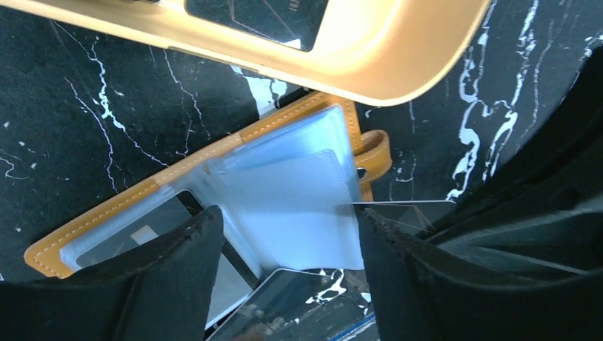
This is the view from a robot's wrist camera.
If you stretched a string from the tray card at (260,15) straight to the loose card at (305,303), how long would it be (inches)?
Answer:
8.1 in
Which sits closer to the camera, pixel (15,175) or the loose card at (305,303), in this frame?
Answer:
pixel (15,175)
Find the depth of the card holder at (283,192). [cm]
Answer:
15.8 cm
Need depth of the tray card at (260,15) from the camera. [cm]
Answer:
12.0 cm
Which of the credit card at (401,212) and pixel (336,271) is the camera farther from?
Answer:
pixel (336,271)
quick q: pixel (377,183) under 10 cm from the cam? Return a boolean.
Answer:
false
